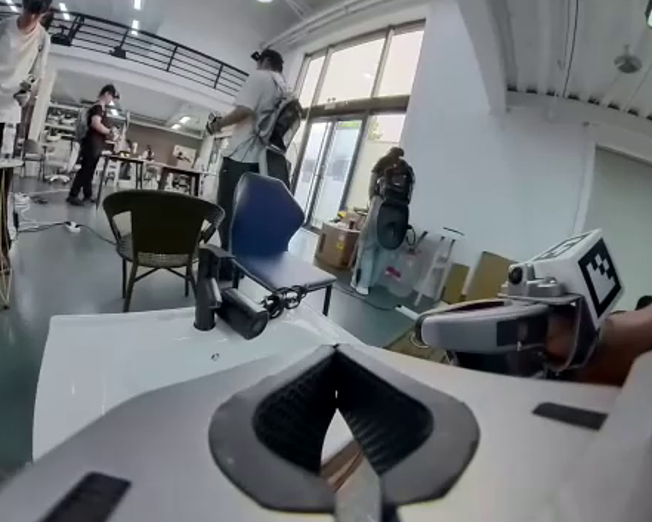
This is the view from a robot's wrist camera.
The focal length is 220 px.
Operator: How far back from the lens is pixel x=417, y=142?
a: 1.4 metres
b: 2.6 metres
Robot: b: 2.6 metres
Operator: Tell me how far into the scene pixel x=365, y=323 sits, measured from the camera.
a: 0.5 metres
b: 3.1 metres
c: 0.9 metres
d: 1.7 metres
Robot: d: 1.7 metres
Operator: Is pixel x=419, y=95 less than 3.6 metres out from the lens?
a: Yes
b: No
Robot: a: Yes
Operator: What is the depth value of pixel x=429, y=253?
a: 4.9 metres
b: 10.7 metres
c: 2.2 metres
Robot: c: 2.2 metres
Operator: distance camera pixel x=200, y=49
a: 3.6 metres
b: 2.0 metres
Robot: a: 3.6 metres
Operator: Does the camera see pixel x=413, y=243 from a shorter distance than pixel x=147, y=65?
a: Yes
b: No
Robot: a: Yes
